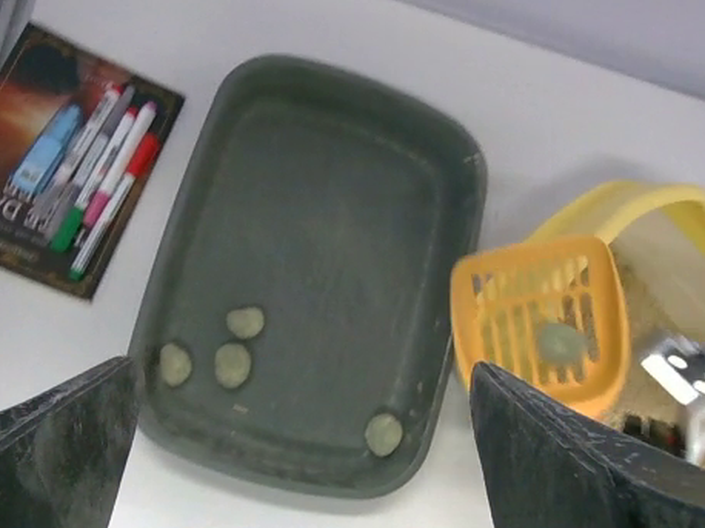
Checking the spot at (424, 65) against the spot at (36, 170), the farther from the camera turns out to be the spot at (424, 65).
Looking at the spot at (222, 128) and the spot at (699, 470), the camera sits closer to the spot at (699, 470).
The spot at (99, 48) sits 55.8 cm from the camera.
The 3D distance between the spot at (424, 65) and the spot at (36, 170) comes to 39.5 cm.
